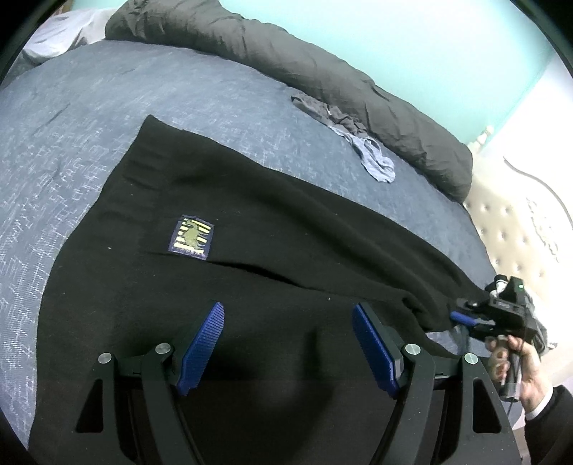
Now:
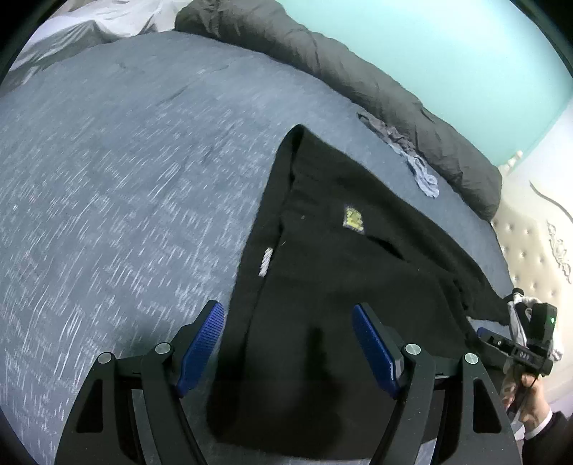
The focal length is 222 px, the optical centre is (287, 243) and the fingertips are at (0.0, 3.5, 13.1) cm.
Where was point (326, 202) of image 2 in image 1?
[154, 217]
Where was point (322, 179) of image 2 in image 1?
[157, 182]
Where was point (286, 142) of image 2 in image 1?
[133, 143]
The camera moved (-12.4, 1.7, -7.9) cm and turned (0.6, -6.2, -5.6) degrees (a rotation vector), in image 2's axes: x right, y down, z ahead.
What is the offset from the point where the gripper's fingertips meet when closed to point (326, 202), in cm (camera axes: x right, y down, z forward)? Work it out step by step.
Match in image 1: (154, 217)
Lens distortion: too large to triangulate
Depth ≈ 23.0 cm
Right of the camera ≈ 4.0 cm
Down from the camera ≈ -4.4 cm
Offset = (right, down, depth) - fingertips = (4.0, -4.4, 23.0) - (0.0, 3.5, 13.1) = (4.0, -7.9, 9.9) cm
Would the fingertips close on that exact spot? no
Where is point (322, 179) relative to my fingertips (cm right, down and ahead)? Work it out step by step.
Match in image 1: (157, 182)
Lens distortion: too large to triangulate
Depth ≈ 24.4 cm
Right of the camera ≈ 4.0 cm
Down from the camera ≈ -7.4 cm
Offset = (right, down, depth) - fingertips = (4.0, -7.4, 24.4) - (0.0, 3.5, 13.1) = (4.0, -10.9, 11.3) cm
Would the fingertips close on that exact spot? no
